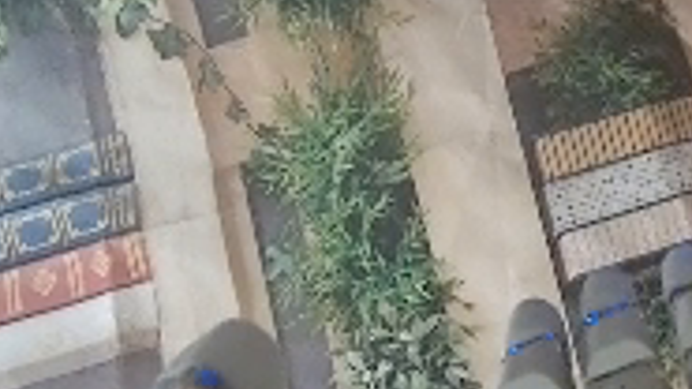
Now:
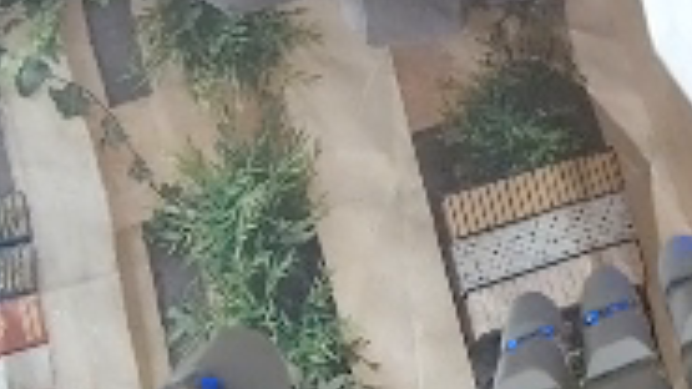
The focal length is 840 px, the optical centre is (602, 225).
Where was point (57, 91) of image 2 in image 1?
[156, 32]
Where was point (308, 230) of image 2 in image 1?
[403, 170]
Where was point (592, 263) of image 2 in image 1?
[684, 207]
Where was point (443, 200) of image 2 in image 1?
[536, 142]
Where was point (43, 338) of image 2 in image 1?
[147, 275]
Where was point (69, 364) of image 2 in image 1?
[172, 301]
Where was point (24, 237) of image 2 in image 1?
[126, 176]
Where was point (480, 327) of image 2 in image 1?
[573, 268]
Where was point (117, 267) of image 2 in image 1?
[217, 206]
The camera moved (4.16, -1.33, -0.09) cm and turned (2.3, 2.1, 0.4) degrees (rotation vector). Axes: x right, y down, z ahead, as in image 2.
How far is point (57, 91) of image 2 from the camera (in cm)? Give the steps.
Same point in image 1: (156, 32)
Lens distortion: small, but non-square pixels can throw off triangulation
Depth ≈ 56.5 cm
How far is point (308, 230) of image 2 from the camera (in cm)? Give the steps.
Same point in image 1: (403, 170)
Lens distortion: small
With the camera's turn undone = (403, 170) rotated by (-2.3, -2.1, -0.4) degrees = (370, 205)
Disparity in x = 370 - 308 = 62 px
Pixels from centre = 370 - 602 = -232 px
Depth = (focal length × move right - pixels from centre × move ahead) / disparity = (840 × 4.16 - (-232) × (-0.09)) / 62 = (3494.4 - 20.88) / 62 = 3473.52 / 62 = 56.0 cm
